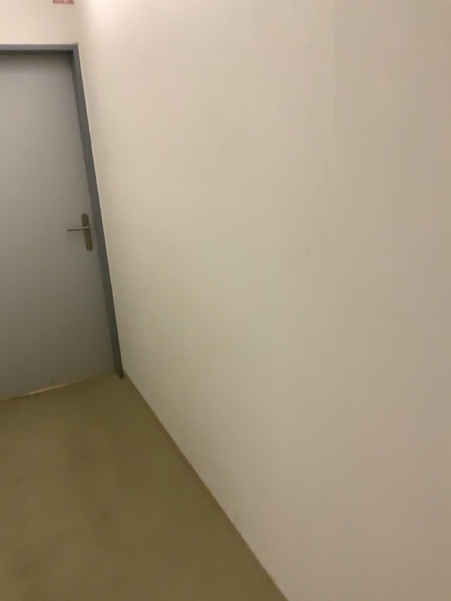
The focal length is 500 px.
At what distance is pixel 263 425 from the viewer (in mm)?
1509

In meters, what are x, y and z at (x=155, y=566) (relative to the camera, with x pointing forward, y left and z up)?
(1.84, 0.25, -0.99)

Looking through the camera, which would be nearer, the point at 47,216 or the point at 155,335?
the point at 155,335

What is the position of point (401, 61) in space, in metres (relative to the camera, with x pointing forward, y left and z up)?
(0.80, -0.28, 0.37)

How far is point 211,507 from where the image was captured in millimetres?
2074

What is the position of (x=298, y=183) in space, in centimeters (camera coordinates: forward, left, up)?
(113, -17, 25)

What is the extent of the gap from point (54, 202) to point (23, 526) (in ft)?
5.88

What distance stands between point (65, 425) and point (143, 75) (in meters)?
1.89

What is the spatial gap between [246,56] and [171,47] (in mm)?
518

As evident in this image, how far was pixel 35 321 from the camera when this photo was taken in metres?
3.13

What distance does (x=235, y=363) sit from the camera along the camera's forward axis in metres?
1.62

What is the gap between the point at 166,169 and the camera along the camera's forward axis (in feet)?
6.16

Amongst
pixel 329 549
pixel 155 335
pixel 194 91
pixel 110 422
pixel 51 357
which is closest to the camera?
pixel 329 549

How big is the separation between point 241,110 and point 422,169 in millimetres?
632

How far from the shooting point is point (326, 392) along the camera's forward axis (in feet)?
3.85

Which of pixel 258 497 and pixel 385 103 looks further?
pixel 258 497

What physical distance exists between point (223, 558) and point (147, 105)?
1.72 m

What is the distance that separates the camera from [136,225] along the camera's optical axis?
239 cm

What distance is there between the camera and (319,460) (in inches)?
49.4

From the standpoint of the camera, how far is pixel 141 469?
2369mm

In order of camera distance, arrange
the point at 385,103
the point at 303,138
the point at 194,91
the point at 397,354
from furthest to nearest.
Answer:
1. the point at 194,91
2. the point at 303,138
3. the point at 397,354
4. the point at 385,103

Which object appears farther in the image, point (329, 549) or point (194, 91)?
point (194, 91)

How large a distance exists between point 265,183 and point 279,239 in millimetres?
148
